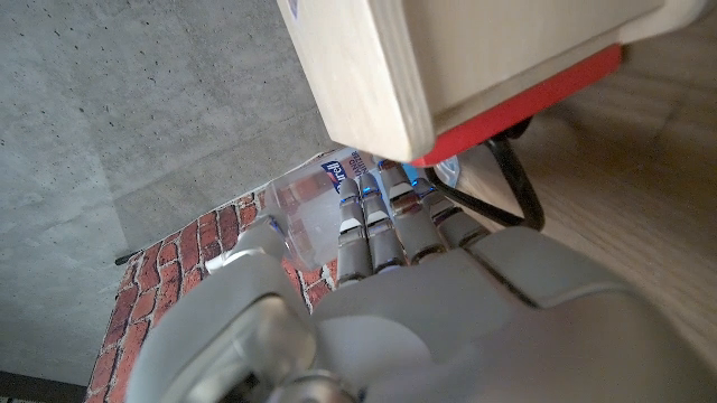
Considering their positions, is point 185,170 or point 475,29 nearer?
point 475,29

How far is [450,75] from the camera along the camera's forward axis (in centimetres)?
6.3

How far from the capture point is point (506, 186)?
0.195m

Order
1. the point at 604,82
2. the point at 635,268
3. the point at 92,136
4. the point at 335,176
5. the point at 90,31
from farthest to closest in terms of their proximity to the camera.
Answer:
the point at 92,136
the point at 90,31
the point at 335,176
the point at 635,268
the point at 604,82

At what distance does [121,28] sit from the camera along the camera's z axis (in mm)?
567

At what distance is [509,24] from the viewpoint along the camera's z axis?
6.4cm

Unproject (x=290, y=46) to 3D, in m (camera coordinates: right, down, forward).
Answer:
(-0.177, -0.425, 0.713)

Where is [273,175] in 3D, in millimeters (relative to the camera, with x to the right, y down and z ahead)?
(-290, -111, 920)

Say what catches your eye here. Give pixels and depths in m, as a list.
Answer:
- box (471, 67): 0.064 m

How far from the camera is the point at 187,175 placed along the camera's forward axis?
80.9 centimetres

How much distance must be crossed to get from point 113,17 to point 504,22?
825 mm

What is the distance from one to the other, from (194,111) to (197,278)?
44.7 cm

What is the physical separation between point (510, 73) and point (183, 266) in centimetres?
93.0

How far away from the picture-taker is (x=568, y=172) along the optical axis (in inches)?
5.66

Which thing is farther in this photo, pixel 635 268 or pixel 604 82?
pixel 635 268

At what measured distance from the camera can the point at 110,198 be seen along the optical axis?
764 millimetres

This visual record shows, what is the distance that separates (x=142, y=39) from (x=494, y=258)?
841mm

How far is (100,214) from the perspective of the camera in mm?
779
